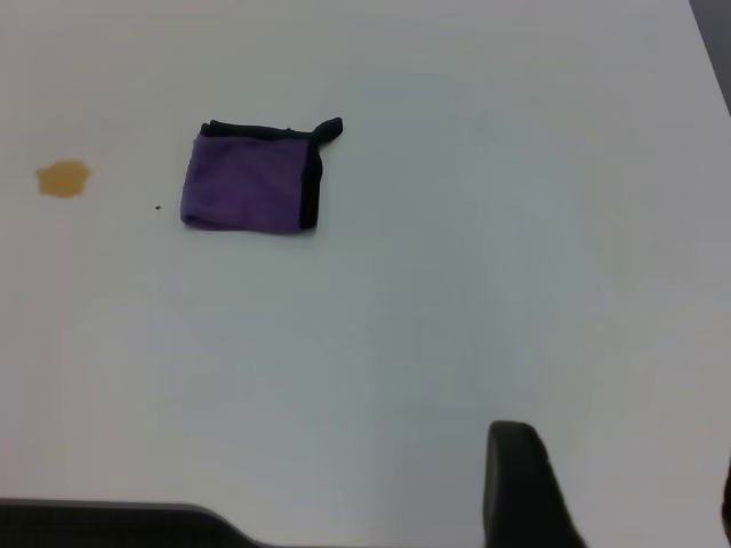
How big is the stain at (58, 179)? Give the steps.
Physical size ≈ 4.1 cm
Endpoints: (39, 182), (89, 176)
Apparent size = √((89 - 39)² + (182 - 176)²) = 50 px
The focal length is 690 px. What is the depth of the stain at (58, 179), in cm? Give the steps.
Depth = focal length · physical size / apparent size = 690 · 4.1 / 50 = 56.6 cm
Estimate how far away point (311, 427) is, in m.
0.49
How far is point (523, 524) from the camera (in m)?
0.09
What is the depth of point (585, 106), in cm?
65.1
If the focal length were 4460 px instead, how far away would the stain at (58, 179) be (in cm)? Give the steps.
Depth = focal length · physical size / apparent size = 4460 · 4.1 / 50 = 365.7 cm
